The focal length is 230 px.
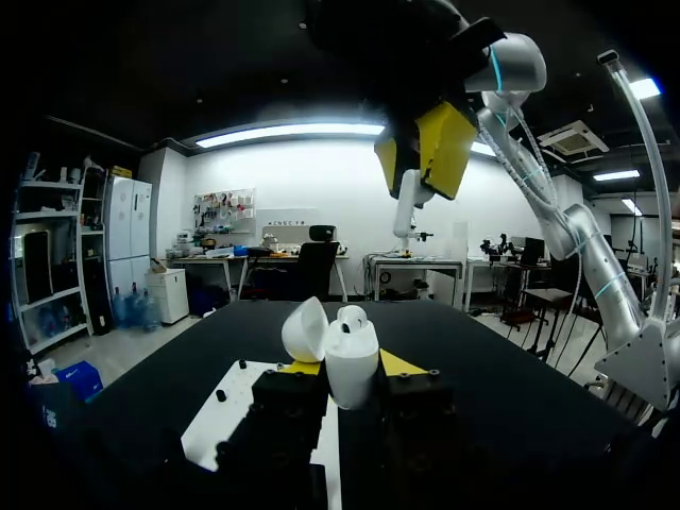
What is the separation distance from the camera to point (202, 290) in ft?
7.648

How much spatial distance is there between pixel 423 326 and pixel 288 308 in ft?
1.199

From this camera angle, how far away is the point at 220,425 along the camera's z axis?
0.516 ft

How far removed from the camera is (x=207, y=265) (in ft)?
9.137

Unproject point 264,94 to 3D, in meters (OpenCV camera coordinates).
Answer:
(-1.249, -2.367, 2.186)

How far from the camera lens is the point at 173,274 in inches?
78.02

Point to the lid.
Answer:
[305, 329]

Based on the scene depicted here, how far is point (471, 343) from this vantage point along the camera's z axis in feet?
1.257

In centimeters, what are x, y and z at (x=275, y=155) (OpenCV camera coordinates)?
(-119.8, -167.7, 291.5)

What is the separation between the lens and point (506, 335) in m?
1.986

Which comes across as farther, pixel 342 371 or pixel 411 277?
pixel 411 277

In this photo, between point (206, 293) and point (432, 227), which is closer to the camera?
point (206, 293)

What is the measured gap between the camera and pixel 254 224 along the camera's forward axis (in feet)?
9.646

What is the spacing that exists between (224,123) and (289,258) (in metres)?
2.307

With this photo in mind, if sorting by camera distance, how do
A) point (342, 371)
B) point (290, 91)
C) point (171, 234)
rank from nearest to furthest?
point (342, 371) → point (290, 91) → point (171, 234)

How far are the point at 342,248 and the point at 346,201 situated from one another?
0.676 metres

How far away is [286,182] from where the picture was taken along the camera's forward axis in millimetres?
2953

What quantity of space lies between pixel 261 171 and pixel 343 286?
2.079 meters
